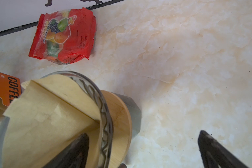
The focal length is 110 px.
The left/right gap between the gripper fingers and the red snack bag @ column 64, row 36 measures 20.3 centimeters to the left.
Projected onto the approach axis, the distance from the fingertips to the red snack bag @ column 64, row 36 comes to 24.5 centimeters.
